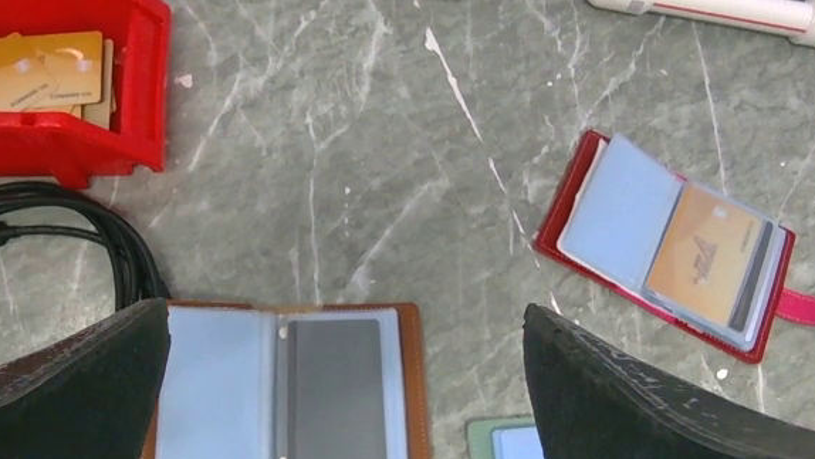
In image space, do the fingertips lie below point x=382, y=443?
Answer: No.
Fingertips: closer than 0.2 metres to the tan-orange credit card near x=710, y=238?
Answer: No.
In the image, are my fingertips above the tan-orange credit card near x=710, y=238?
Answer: No.
